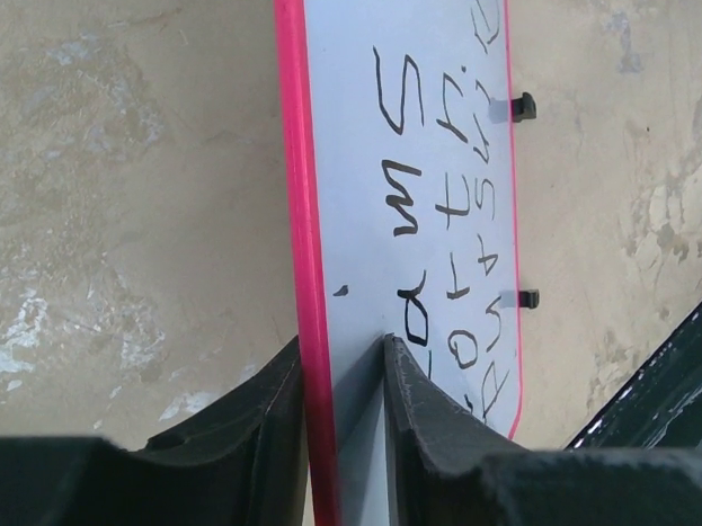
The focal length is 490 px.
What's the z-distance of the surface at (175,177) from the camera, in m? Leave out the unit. 0.317
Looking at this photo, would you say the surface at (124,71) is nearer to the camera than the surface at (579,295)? yes
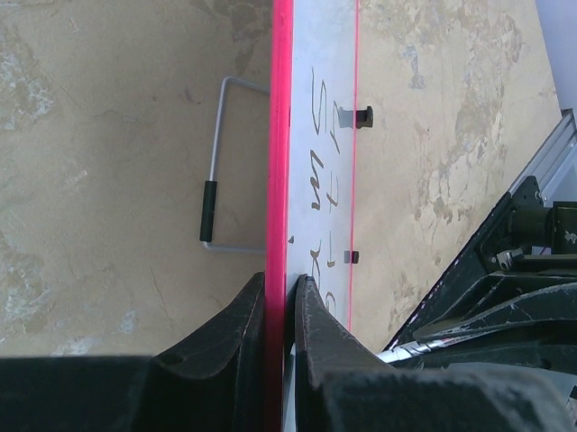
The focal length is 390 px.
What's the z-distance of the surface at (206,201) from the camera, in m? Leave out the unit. 0.342
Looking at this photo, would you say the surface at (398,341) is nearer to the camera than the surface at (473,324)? no
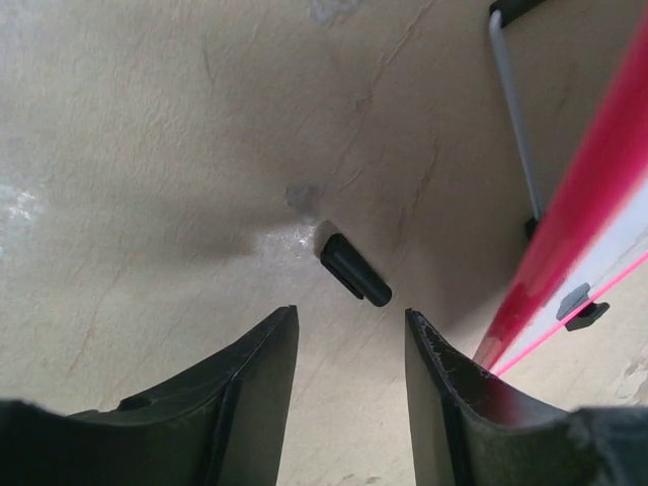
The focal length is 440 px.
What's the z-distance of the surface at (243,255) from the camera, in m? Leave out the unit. 0.174
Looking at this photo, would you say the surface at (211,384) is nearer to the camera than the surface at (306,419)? yes
